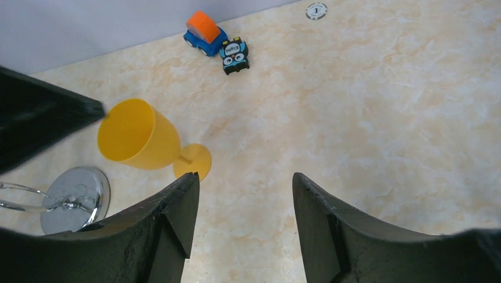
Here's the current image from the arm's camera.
Question: In the camera image, if the gripper moves a little to the right, is it moving toward or away from the toy car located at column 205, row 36?
Answer: away from

Question: Swinging the camera to the right, is the yellow goblet lost from view later or earlier than the middle of the current shot?
Answer: earlier

Question: If only the yellow disc can be moved, which way, left or right, should it go in the camera image to line up with the gripper?
Answer: right

